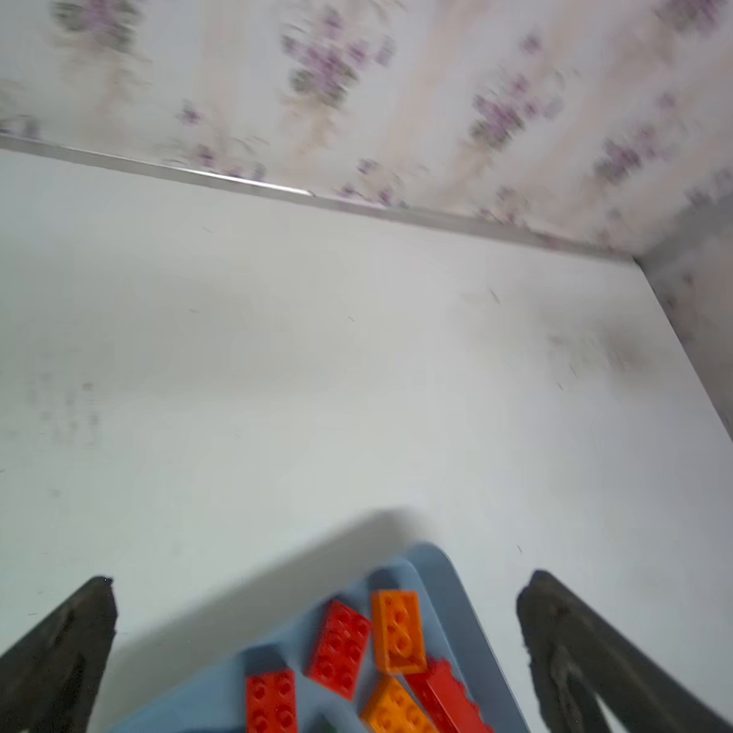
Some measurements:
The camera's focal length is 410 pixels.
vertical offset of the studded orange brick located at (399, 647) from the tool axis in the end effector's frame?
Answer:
23.0cm down
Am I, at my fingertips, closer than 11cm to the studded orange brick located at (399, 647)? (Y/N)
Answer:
N
